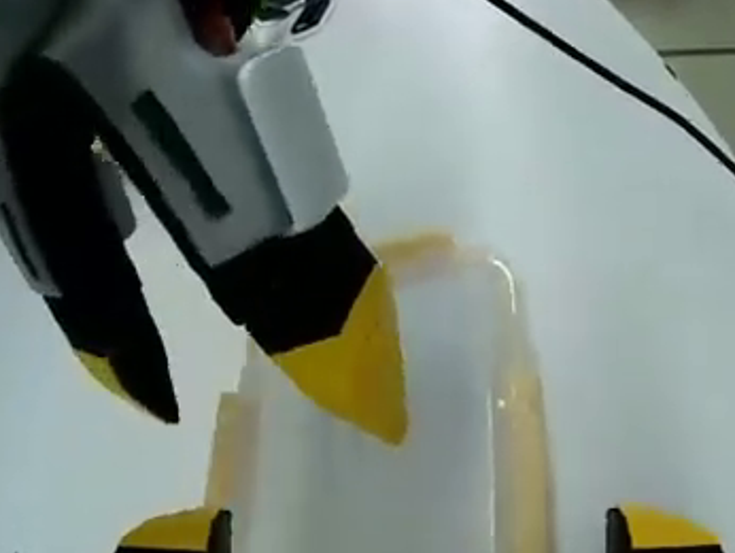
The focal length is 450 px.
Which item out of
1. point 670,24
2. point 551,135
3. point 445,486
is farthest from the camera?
point 670,24

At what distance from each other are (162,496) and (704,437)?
30.8 centimetres

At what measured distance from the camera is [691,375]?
0.541 feet

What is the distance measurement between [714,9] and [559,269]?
262.6cm

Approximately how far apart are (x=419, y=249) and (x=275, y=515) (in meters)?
0.174

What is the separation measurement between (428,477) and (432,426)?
0.083ft

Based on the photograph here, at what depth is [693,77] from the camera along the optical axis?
1.342m

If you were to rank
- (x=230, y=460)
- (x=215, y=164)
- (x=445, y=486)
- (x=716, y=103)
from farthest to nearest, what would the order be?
(x=716, y=103), (x=230, y=460), (x=445, y=486), (x=215, y=164)

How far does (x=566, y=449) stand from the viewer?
17.4 centimetres

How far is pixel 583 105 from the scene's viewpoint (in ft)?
0.962

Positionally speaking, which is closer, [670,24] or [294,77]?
[294,77]

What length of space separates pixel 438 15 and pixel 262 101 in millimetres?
507

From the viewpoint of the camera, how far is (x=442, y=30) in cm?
44.2

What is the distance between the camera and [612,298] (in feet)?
0.668

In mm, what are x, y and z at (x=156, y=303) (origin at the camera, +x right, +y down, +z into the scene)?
(-183, 20, 357)

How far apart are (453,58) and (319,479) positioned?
377mm

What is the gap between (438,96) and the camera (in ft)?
1.190

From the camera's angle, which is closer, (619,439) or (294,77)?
(294,77)

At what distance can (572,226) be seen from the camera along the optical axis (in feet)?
0.780

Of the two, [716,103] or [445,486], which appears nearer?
[445,486]

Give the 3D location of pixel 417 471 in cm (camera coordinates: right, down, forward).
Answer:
(2.1, 9.1, 19.6)

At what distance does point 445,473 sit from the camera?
0.190 metres

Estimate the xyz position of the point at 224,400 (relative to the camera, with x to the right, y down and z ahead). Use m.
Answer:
(-0.092, 0.076, 0.267)
